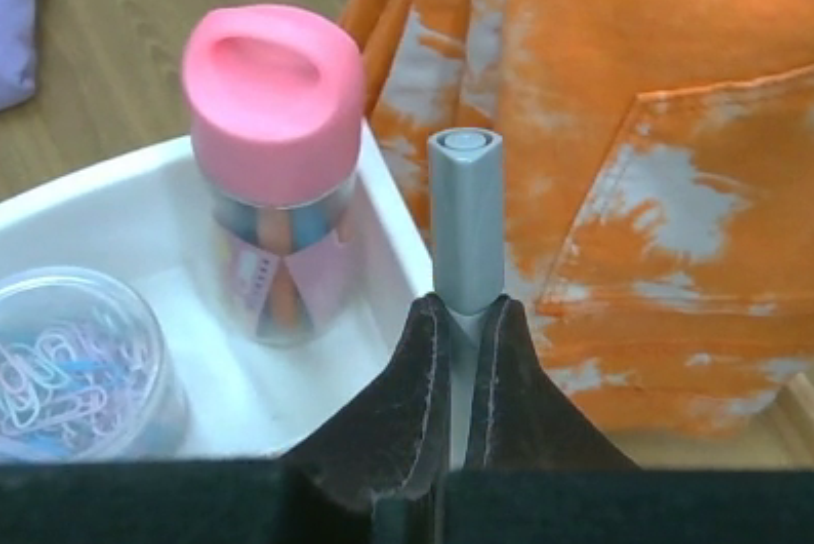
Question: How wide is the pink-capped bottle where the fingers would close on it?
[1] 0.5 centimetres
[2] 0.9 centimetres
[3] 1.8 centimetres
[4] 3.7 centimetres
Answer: 4

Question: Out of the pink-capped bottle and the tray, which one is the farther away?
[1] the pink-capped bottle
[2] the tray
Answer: 2

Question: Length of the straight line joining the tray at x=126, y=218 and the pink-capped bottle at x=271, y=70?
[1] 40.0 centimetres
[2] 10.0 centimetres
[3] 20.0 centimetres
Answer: 2

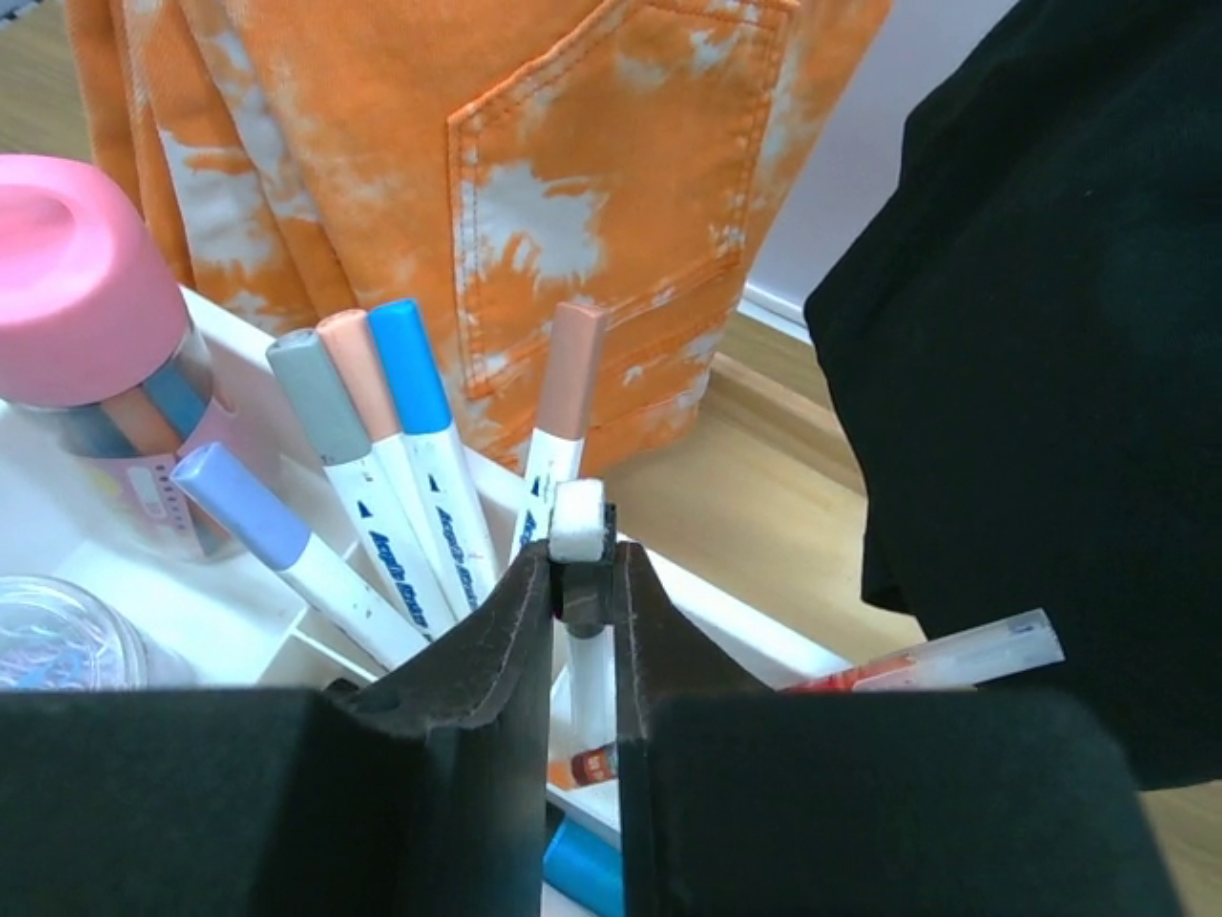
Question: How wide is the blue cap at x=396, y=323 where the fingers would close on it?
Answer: 1.2 centimetres

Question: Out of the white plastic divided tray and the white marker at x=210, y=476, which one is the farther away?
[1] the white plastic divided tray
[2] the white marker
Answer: 1

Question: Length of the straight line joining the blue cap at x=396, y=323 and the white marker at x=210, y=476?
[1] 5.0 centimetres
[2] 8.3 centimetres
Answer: 1

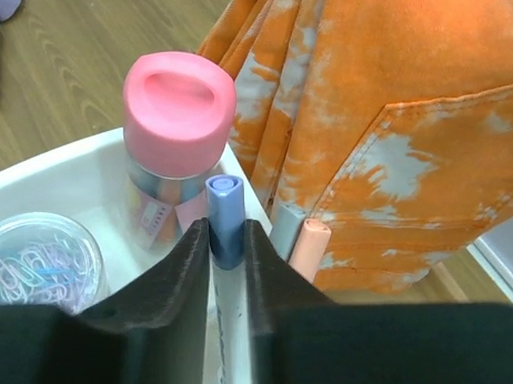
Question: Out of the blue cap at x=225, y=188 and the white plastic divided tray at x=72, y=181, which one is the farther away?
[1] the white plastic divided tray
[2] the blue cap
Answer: 1

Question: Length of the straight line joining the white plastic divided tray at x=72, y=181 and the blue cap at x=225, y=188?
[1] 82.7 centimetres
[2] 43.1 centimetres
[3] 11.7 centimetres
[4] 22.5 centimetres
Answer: 3

